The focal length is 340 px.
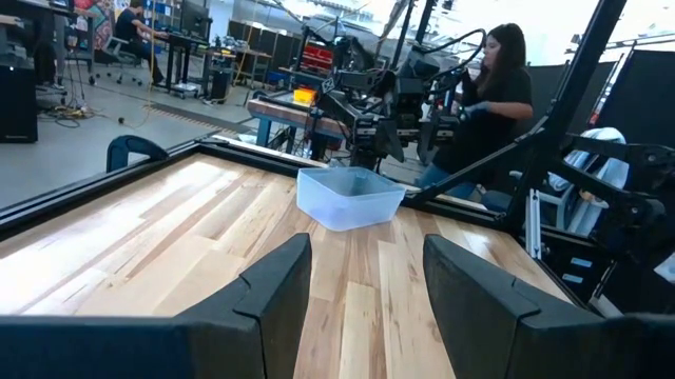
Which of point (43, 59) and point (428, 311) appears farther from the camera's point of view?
point (43, 59)

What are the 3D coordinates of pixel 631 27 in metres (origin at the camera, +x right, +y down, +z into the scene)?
(2.107, -1.191, 2.444)

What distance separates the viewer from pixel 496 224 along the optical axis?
2.537ft

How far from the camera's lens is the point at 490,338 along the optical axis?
2.73 inches

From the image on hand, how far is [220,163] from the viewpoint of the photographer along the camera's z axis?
2.439 ft

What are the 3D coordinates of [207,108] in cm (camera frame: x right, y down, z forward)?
(-191.4, -121.1, 492.8)

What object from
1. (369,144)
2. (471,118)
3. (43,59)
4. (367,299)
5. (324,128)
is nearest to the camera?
(367,299)

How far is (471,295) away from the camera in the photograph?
7.6 cm

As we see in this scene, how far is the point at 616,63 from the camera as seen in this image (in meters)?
2.402

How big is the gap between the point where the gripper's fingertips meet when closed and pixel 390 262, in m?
0.418

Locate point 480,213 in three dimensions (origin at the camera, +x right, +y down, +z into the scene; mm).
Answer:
(336, 49, 812)

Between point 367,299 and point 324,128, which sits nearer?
point 367,299

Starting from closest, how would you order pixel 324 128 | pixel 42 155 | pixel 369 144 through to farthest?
pixel 369 144
pixel 324 128
pixel 42 155

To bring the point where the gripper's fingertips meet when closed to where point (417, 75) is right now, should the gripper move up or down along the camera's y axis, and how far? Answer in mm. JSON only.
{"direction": "up", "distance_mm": 228}

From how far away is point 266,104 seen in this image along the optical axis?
180.7 cm

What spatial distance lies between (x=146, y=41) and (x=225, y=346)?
18.937 ft

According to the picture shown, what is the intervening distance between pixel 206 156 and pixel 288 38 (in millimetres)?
4275

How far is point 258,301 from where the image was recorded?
0.063 meters

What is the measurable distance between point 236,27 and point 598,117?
14.062 feet

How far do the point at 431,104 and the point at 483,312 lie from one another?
0.591 metres

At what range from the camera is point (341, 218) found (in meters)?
0.558

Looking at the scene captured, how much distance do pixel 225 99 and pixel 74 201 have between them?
16.710 ft

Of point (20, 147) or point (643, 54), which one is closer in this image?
point (643, 54)

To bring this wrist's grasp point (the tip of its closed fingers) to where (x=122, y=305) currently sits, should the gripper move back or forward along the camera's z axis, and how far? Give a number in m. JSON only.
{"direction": "forward", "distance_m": 0.203}

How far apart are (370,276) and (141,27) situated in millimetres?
5506

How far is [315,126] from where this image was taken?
1796mm

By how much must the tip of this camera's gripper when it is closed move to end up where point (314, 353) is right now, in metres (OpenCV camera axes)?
(-0.033, 0.131, 0.208)
